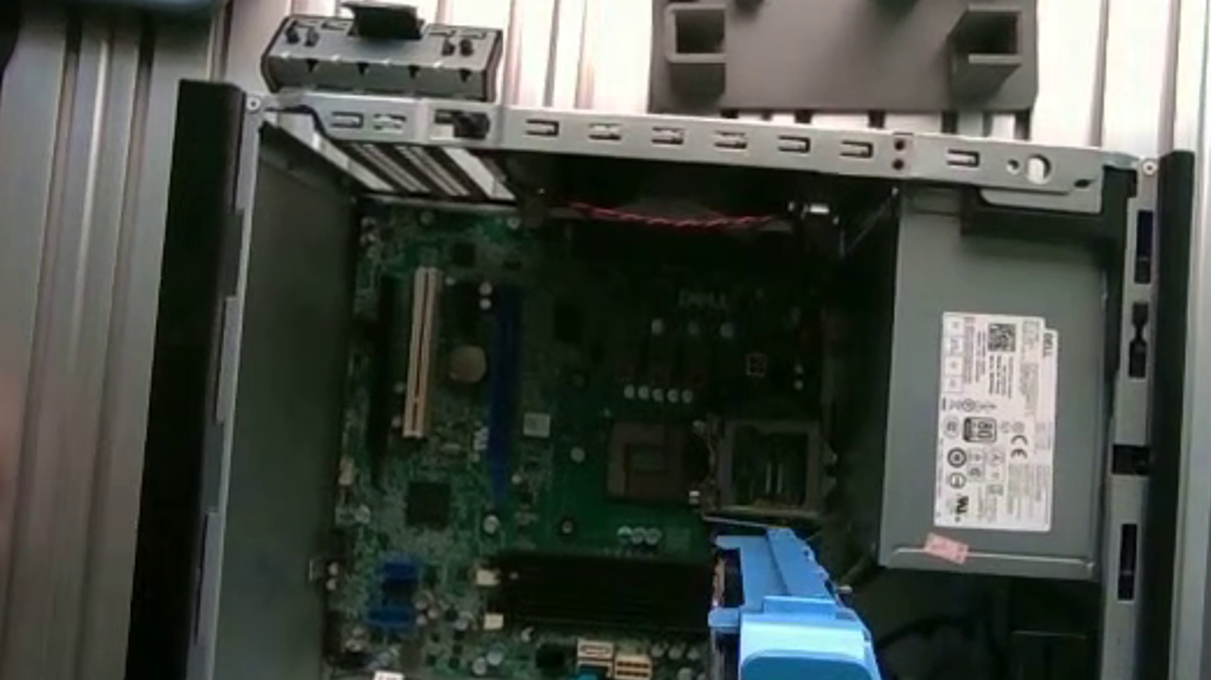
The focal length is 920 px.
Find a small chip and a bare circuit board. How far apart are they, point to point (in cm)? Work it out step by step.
Small chip: at (429, 499), depth ≈ 46.5 cm
Bare circuit board: at (578, 390), depth ≈ 47.0 cm
Gap in the image plane ≈ 9.3 cm
Depth gap = 47.0 - 46.5 = 0.5 cm
Total distance = sqrt(gap in the image plane^2 + depth gap^2) = sqrt(9.3^2 + 0.5^2) = 9.3 cm
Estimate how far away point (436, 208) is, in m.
0.472
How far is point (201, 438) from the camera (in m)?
0.314
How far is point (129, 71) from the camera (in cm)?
49.4
